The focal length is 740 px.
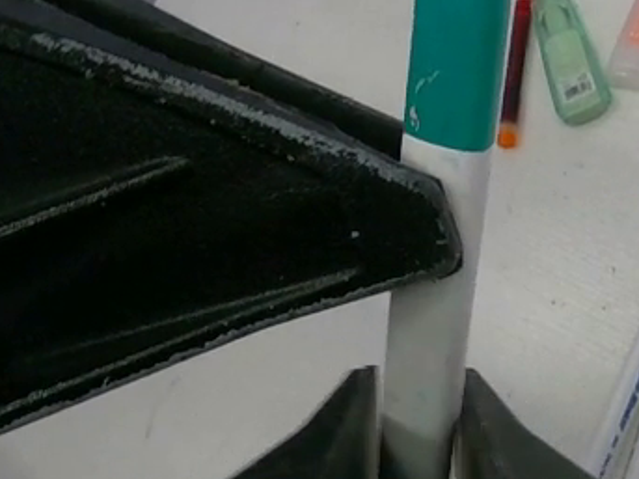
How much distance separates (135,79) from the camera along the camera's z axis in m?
0.092

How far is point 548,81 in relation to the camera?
361 millimetres

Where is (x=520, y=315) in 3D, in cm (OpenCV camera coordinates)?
(9.4, 3.6, 33.4)

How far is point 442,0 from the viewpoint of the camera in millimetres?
88

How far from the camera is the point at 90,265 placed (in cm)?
10.4

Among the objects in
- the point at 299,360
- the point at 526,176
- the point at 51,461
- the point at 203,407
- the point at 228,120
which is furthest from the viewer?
the point at 51,461

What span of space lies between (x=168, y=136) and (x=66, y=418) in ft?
1.514

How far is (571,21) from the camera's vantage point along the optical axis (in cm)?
36.3

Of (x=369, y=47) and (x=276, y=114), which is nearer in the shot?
(x=276, y=114)

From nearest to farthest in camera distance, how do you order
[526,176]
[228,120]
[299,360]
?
[228,120], [526,176], [299,360]

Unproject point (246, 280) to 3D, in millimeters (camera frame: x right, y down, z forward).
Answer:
(-10, 6, 101)

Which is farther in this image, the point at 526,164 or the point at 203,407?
the point at 203,407

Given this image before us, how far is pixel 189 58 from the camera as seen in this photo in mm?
105

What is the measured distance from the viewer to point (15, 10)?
9.3cm

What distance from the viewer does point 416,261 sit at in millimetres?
96

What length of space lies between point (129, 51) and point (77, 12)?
0.016m

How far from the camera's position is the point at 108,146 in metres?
0.097

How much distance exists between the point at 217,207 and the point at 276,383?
0.324m

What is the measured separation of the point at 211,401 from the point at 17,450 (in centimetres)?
18.1

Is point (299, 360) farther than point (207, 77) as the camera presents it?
Yes

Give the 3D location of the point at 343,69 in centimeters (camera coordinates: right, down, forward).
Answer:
(1.6, -10.7, 46.8)

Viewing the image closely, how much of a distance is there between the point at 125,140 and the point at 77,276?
21 millimetres

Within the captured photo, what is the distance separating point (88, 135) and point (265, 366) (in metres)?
0.334
